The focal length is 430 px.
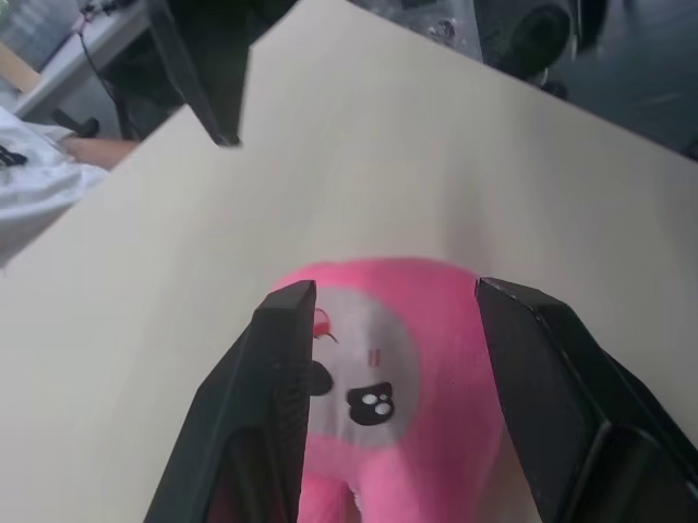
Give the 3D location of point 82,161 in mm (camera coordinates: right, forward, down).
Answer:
(-489, 779, -187)

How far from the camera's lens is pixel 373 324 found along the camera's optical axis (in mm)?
131

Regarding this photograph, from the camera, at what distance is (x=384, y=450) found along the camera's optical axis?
4.71 inches

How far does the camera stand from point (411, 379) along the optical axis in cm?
12.3

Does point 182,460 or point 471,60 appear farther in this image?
point 471,60

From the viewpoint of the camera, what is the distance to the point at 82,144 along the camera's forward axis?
800 mm

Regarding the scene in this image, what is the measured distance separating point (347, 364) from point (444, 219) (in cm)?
10.7

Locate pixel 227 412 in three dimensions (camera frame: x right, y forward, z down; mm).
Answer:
(-17, 61, 21)

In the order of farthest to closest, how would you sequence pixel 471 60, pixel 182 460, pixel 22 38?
pixel 22 38 → pixel 471 60 → pixel 182 460

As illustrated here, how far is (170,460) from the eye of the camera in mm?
59

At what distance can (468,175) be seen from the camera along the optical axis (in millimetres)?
221

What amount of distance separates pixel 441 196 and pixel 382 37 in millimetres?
198

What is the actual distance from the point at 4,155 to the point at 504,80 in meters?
0.814

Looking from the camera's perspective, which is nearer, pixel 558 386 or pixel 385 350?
pixel 558 386

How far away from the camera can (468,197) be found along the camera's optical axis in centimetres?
21.3

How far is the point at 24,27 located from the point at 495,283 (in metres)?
1.309

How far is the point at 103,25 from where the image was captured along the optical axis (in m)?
0.942

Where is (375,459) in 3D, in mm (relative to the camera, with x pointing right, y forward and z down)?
(7, 120, 55)

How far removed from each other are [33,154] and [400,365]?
84.4cm

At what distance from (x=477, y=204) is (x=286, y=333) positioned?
0.521 feet

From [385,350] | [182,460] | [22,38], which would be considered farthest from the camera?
[22,38]

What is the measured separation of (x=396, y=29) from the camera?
13.54 inches
